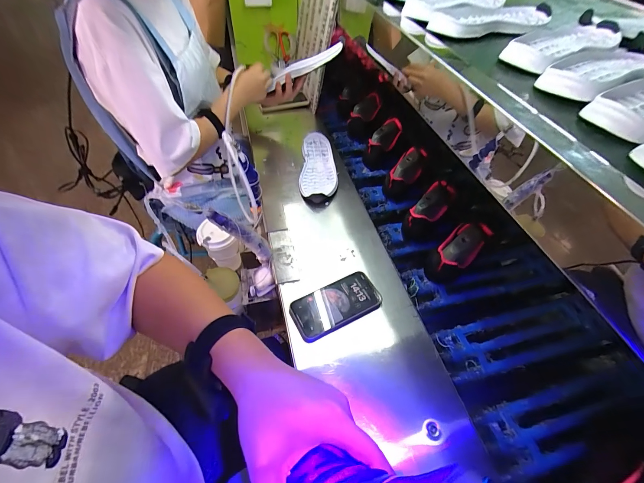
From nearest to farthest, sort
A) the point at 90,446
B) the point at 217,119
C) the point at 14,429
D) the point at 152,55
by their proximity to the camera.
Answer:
the point at 14,429 → the point at 90,446 → the point at 152,55 → the point at 217,119

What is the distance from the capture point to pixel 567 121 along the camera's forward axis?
1.224 feet

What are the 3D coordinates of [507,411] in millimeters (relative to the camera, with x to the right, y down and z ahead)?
(311, 284, 493)

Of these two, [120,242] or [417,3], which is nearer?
[120,242]

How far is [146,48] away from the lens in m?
0.562

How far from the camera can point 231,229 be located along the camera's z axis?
0.527 m

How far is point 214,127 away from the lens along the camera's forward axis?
0.692 meters

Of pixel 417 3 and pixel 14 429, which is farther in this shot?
pixel 417 3

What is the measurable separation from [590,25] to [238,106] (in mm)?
771

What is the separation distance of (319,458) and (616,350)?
67.3cm

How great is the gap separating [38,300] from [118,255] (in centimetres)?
8.2

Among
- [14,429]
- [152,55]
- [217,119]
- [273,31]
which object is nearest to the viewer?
[14,429]

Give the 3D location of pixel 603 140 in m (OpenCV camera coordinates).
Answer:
(0.328, -0.117, 0.343)

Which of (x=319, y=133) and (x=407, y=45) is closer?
(x=319, y=133)

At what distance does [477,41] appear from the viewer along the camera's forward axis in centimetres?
53.3

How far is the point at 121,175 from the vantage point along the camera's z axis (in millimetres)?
857

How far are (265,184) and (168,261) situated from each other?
0.446 meters

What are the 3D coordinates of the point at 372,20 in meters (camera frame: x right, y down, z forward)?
(0.182, -0.791, 1.054)

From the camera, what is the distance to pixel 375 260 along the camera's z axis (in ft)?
2.085

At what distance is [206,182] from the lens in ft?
2.702

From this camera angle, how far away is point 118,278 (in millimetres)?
299

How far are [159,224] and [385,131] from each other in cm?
63.5

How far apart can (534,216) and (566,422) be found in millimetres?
505
